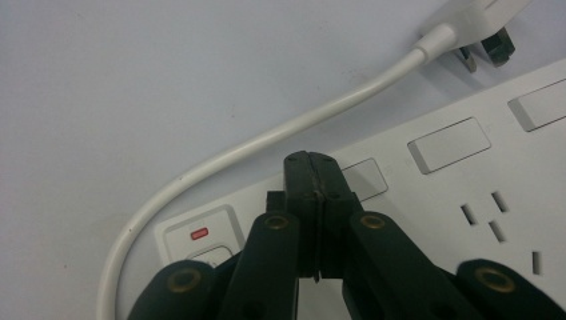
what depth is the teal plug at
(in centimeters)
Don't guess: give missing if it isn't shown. missing
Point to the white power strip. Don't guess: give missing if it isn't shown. (467, 194)
